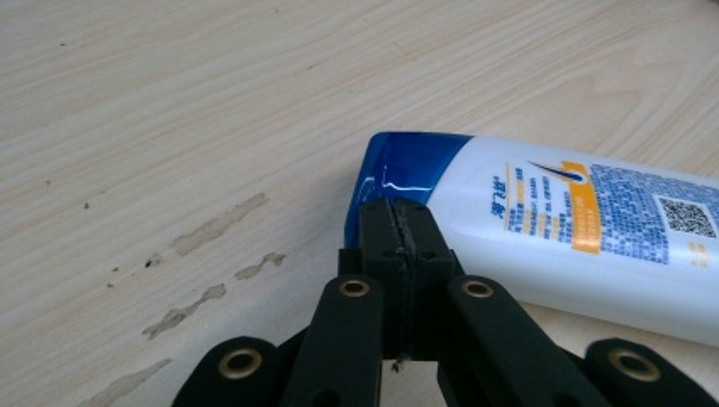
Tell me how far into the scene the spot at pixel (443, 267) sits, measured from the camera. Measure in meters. 0.076m
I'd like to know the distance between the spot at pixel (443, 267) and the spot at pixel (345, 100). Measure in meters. 0.123m
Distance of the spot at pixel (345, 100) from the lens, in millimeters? 178mm
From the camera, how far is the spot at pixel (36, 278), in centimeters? 13.2cm
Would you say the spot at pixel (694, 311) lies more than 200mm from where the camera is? No
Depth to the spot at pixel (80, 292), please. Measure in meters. 0.130m
